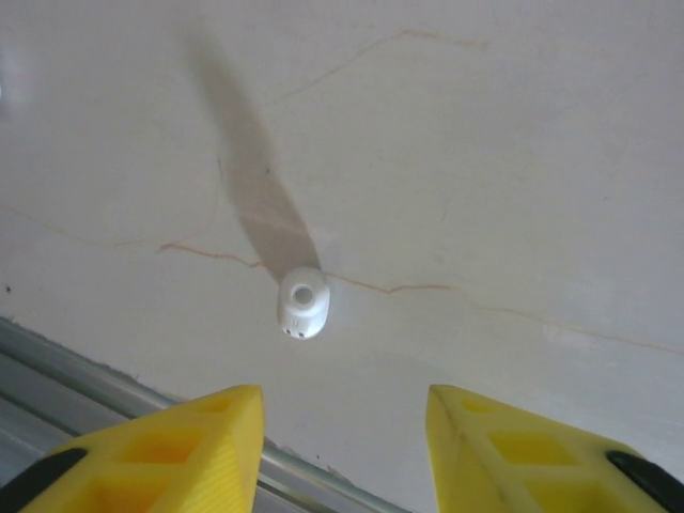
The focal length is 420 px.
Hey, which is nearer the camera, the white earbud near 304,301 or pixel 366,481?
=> The white earbud near 304,301
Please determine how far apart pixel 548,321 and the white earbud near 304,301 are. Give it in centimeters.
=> Roughly 6.7 centimeters
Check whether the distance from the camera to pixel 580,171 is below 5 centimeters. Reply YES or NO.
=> NO
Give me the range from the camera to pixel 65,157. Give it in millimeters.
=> Roughly 144 millimeters
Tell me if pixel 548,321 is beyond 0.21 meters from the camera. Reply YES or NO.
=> NO
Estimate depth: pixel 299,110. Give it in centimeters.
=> Roughly 11.3 centimeters
